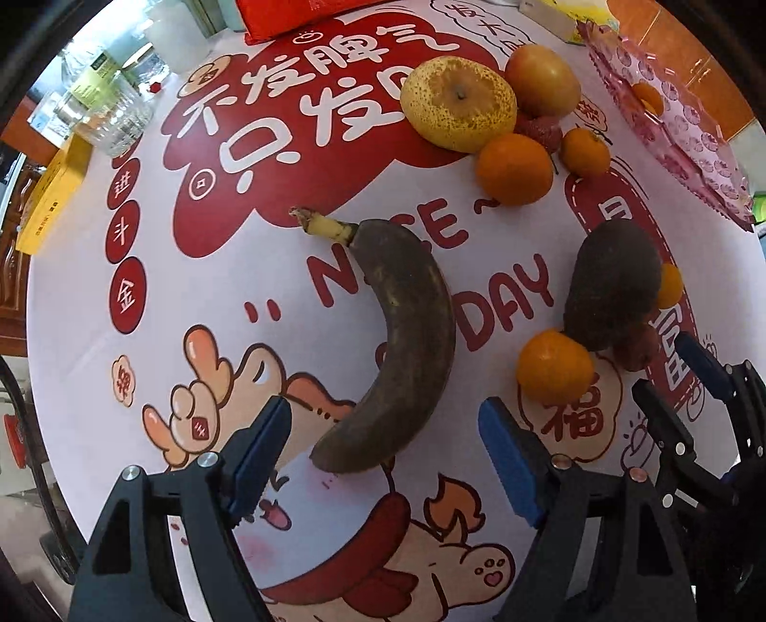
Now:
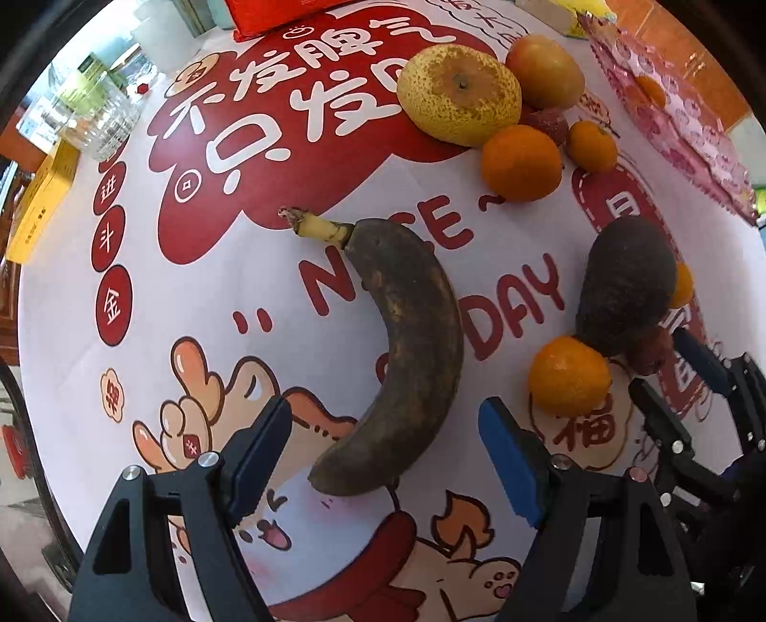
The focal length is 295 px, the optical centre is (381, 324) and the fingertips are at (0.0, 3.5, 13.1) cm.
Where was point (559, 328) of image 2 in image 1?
[548, 323]
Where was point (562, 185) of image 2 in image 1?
[554, 190]
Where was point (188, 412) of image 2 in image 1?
[198, 395]
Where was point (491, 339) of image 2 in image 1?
[482, 332]
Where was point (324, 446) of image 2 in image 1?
[325, 428]
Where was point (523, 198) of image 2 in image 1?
[516, 202]
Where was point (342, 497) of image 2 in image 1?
[341, 476]
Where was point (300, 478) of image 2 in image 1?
[302, 458]
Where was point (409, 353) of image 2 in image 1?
[406, 342]
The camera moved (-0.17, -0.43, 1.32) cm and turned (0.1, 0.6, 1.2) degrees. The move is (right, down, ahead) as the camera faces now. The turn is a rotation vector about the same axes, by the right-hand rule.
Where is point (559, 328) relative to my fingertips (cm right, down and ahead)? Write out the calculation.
Same point in image 1: (548, 323)
Lens distortion: too large to triangulate
Depth ≈ 14.2 cm
Right of the camera ≈ 9.9 cm
Down from the camera ≈ 0.2 cm
Offset = (right, down, depth) - fingertips = (9.9, 0.2, 14.2) - (0.0, 3.5, 13.1) = (9.9, -3.3, 1.1) cm
Between the fingers? no
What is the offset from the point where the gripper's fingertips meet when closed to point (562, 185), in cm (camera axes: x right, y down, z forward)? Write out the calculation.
Same point in image 1: (554, 190)
Lens distortion: too large to triangulate
Depth ≈ 15.1 cm
Right of the camera ≈ 11.9 cm
Down from the camera ≈ -9.1 cm
Offset = (right, down, depth) - fingertips = (11.9, -9.1, 15.1) - (0.0, 3.5, 13.1) = (11.9, -12.6, 2.0) cm
Between the fingers? no
